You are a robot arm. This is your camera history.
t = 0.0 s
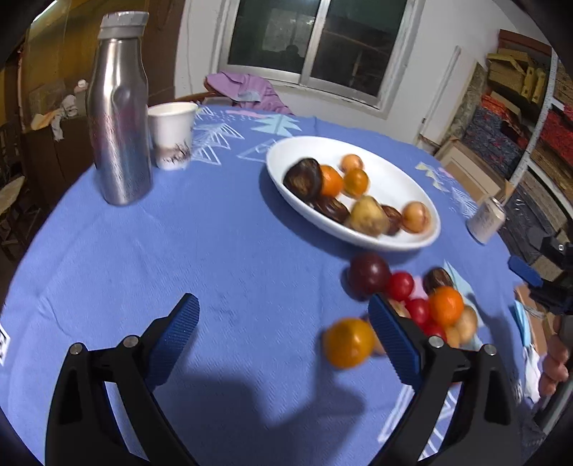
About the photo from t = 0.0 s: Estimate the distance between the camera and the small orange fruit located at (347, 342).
126 mm.
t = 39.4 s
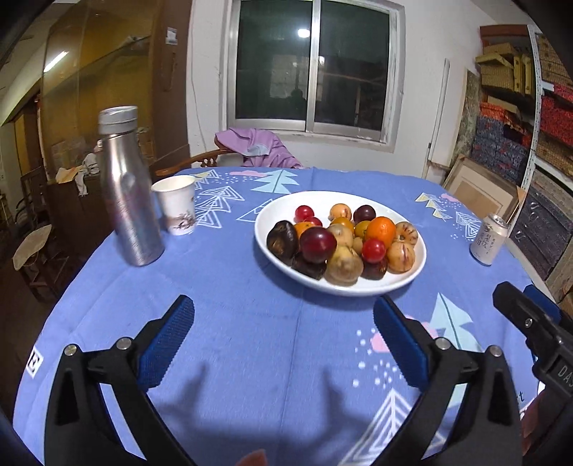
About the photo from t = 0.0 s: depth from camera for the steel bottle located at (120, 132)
152 mm.
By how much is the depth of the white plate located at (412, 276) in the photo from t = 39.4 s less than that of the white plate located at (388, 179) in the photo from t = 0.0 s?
122 mm.
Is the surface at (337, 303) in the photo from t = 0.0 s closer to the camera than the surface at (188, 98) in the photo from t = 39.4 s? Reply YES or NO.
YES.
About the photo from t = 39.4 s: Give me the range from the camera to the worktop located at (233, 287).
254 mm.
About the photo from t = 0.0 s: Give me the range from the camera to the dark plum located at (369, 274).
173 mm.
